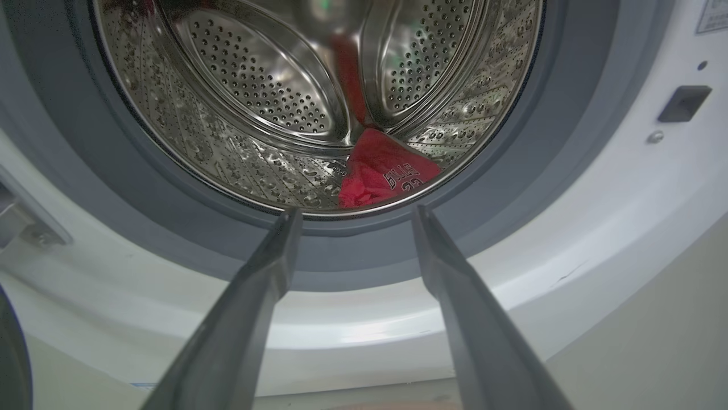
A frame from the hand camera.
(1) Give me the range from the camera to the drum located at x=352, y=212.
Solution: Its depth is about 30.6 cm.
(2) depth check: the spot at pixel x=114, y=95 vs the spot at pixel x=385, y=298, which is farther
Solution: The spot at pixel x=385, y=298, by depth.
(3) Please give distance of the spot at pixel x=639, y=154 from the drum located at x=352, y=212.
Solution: It comes to 23.6 cm.
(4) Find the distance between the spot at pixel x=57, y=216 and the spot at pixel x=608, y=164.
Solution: About 36.7 cm, straight-line.
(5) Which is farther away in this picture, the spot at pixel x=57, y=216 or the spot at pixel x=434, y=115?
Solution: The spot at pixel x=434, y=115 sits farther back.
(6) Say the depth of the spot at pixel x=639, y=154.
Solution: Roughly 17.5 cm from the viewpoint.
